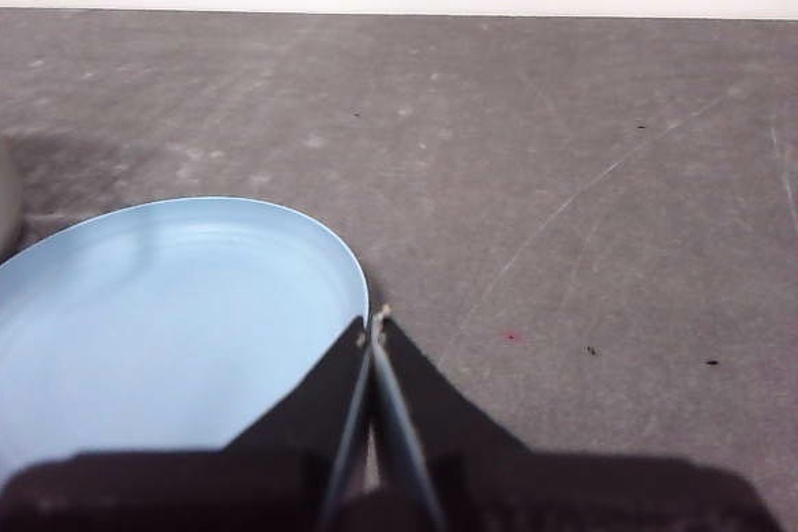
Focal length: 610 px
**up or down in the picture so the gripper points at the blue plate near (131, 340)
(A) up
(B) down**
(B) down

**In order to align with the blue plate near (131, 340), should the arm translate left or right?
(A) right
(B) left**
(B) left

**how far do the fingers have to go forward to get to the blue plate near (131, 340)
(A) 24.1 in
(B) 49.3 in
(C) 11.8 in
(D) 5.8 in**
(D) 5.8 in

